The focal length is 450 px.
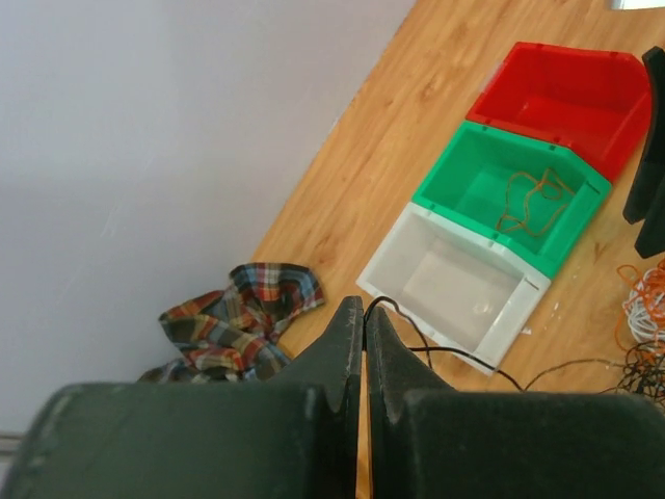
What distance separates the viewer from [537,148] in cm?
46.6

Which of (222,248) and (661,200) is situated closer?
(661,200)

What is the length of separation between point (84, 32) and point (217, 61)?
16.4cm

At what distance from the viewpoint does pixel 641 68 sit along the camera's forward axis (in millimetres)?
442

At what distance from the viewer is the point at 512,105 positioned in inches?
22.57

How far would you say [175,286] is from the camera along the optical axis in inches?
29.23

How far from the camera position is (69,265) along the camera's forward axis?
0.632 m

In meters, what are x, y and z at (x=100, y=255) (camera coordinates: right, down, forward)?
(-0.324, 0.008, 0.652)

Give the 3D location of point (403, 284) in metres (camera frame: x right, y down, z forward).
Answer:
(0.095, 0.046, 0.588)

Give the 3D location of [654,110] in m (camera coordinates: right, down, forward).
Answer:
(0.220, -0.095, 0.288)

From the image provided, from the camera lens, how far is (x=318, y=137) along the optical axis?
2.631 ft

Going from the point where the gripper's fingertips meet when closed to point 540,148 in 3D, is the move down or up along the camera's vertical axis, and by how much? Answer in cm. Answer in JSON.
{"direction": "up", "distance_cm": 12.8}

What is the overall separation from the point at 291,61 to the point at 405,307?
42.5 cm

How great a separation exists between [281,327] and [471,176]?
34.8 cm

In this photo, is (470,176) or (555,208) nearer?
(555,208)

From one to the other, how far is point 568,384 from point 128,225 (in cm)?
59.9

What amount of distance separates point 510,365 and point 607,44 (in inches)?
16.93

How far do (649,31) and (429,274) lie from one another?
1.331ft

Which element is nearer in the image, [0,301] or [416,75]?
[0,301]

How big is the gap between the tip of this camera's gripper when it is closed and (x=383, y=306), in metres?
0.433

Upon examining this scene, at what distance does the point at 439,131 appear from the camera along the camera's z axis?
661mm

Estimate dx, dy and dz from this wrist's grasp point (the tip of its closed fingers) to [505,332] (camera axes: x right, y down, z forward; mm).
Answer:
(169, 66, 305)

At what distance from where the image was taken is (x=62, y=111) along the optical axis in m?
0.561

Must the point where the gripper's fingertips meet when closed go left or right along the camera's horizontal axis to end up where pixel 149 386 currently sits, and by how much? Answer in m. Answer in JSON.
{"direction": "left", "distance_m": 0.025}

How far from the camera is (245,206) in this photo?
766 millimetres

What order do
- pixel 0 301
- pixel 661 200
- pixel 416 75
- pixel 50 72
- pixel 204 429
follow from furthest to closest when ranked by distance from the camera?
pixel 416 75 → pixel 0 301 → pixel 50 72 → pixel 661 200 → pixel 204 429

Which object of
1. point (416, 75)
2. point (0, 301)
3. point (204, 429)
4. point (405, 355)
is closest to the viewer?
point (204, 429)
